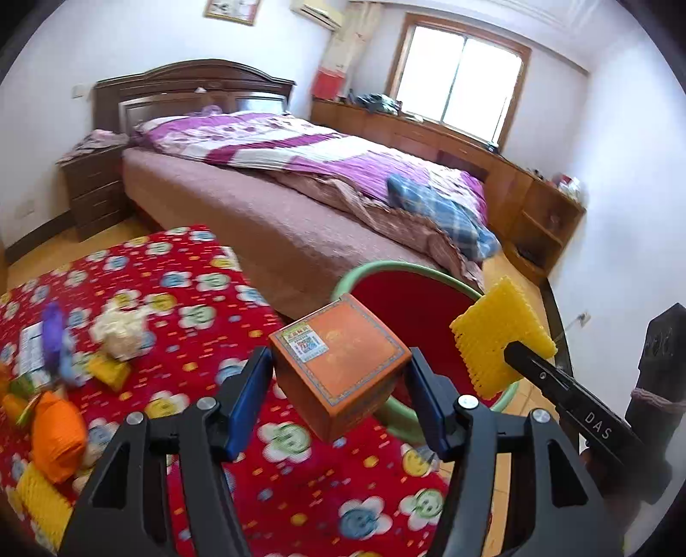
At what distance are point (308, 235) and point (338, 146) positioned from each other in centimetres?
109.3

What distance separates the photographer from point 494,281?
1659 millimetres

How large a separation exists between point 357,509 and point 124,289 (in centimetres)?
33.9

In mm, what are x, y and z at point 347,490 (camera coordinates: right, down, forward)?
(5, 154, 151)

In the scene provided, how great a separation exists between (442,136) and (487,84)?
1073 millimetres

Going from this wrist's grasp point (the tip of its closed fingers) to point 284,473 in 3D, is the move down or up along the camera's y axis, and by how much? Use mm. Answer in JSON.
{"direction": "down", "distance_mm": 105}

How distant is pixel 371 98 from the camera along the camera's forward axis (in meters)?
2.513

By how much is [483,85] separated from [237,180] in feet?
10.309

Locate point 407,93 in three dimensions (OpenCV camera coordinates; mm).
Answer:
(858, -2435, 2654)

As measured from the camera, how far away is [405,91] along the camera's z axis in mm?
2651

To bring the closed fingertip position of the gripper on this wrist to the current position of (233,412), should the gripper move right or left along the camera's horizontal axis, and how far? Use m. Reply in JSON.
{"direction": "left", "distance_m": 0.033}

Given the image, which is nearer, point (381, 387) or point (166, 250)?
point (381, 387)

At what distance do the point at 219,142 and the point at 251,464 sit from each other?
1.461 meters

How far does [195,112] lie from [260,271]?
1720mm

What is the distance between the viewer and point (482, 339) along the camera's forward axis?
192mm

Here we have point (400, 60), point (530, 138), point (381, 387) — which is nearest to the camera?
point (381, 387)

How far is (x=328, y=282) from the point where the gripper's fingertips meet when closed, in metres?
0.534

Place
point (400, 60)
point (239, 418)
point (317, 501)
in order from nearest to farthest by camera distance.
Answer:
point (239, 418)
point (317, 501)
point (400, 60)

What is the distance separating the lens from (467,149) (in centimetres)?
227.9

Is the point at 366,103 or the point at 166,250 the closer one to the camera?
the point at 166,250

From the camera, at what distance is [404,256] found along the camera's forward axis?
638mm

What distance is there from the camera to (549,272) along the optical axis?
1727mm

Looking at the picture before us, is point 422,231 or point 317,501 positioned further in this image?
point 422,231

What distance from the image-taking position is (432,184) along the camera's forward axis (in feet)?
3.959

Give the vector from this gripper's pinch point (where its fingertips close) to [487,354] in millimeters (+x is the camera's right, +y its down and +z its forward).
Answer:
(120, 23, 54)

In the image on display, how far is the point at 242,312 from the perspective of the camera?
0.876ft

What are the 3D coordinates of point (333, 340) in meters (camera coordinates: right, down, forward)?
(-0.003, 0.023, 0.104)
